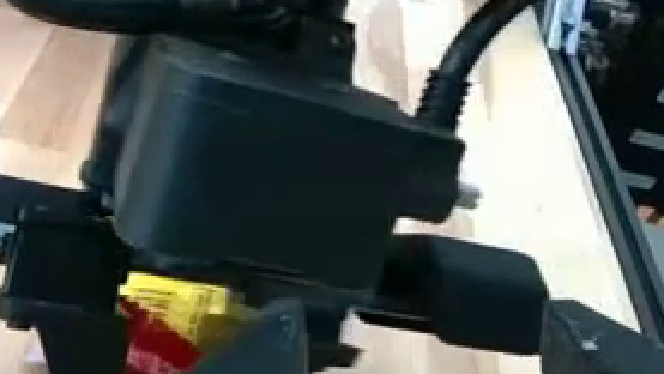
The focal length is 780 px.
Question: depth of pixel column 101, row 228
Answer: Pixel column 101, row 228 sits about 17.8 centimeters away.

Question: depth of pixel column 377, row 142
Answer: Pixel column 377, row 142 sits about 13.7 centimeters away.

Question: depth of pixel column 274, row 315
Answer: Pixel column 274, row 315 sits about 9.9 centimeters away.

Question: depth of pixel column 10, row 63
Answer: Pixel column 10, row 63 sits about 34.4 centimeters away.

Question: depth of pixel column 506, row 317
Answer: Pixel column 506, row 317 sits about 20.3 centimeters away.

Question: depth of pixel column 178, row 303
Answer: Pixel column 178, row 303 sits about 22.0 centimeters away.

